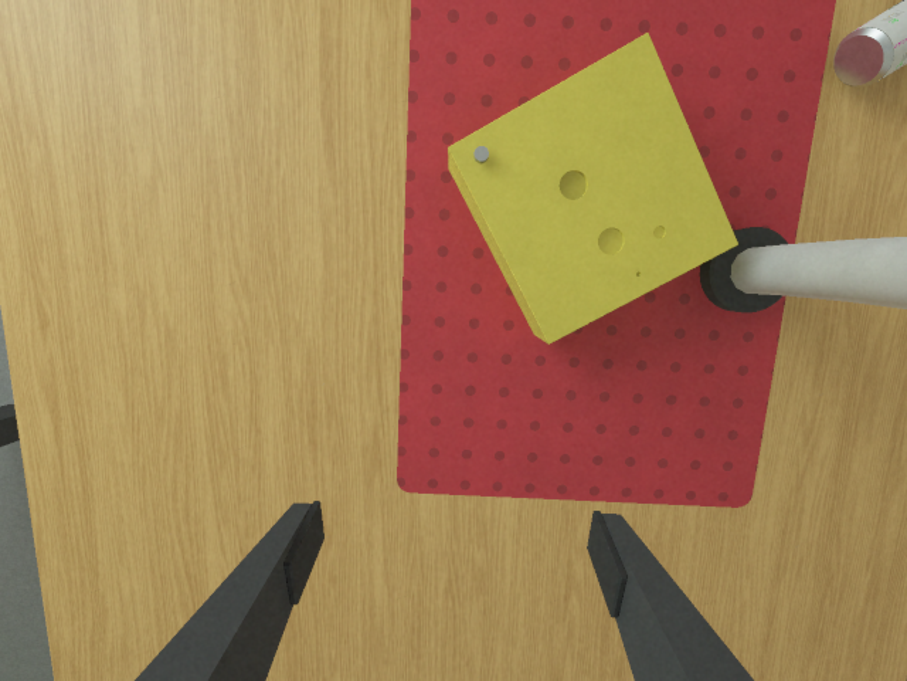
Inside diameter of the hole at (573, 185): 2.6 cm
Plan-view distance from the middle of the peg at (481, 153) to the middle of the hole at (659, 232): 17.7 cm
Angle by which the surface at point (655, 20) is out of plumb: 90°
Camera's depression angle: 82°
